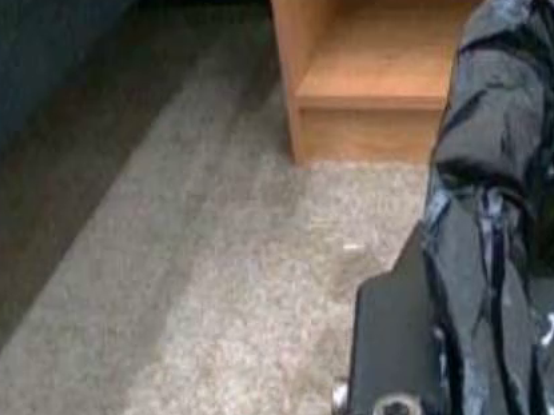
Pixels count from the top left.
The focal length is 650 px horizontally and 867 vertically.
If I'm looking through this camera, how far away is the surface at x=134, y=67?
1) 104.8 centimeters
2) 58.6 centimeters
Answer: 1)
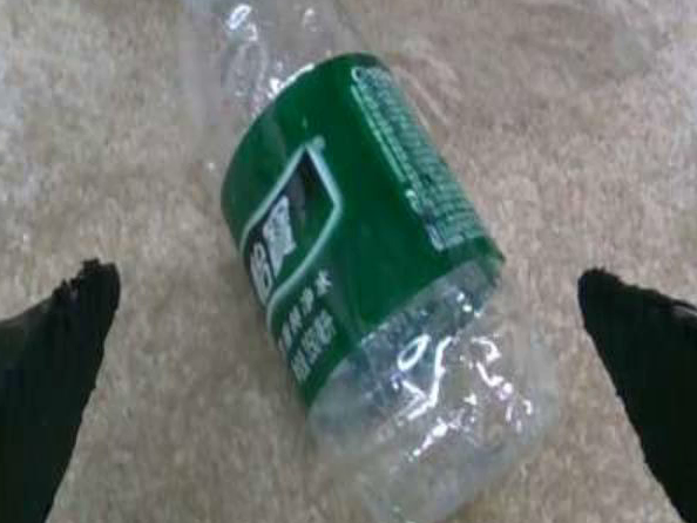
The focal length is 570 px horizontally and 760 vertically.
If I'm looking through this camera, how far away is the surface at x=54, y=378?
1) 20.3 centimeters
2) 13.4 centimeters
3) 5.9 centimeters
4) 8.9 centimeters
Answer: 4)
